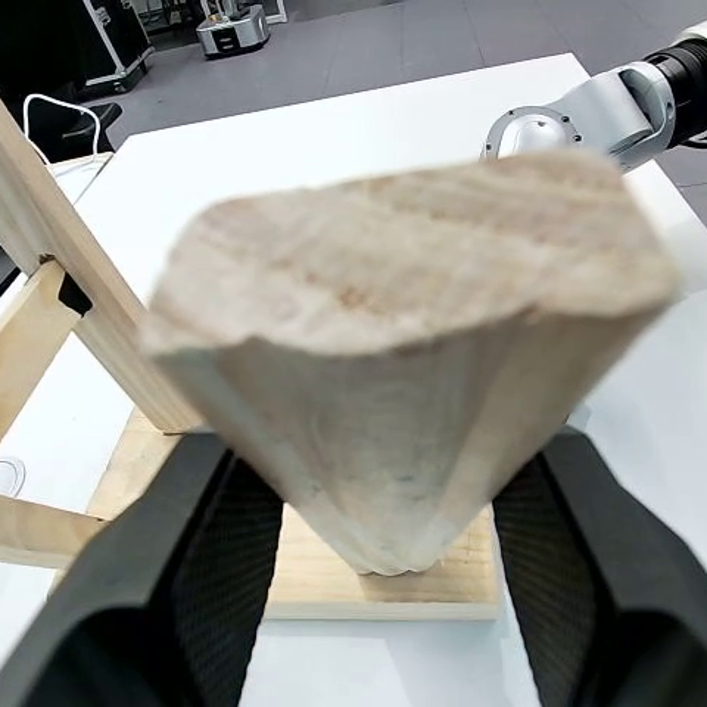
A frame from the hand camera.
Input: What's the actual width across the tilted leg at (410, 339)? Tell me briefly.
Output: Looks like 5.5 cm.
Input: Give me the range from the camera to the tilted leg at (410, 339). Answer in a sentence.
Output: I'd estimate 4.1 cm.
